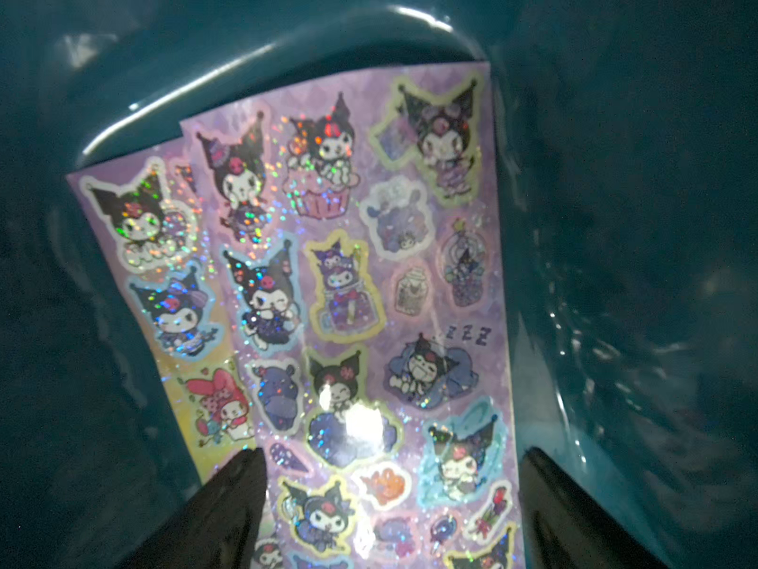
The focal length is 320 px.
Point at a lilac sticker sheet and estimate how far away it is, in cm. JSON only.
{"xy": [345, 169], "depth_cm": 8.3}
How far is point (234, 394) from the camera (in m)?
0.103
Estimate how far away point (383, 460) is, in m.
0.105
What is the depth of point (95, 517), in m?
0.091
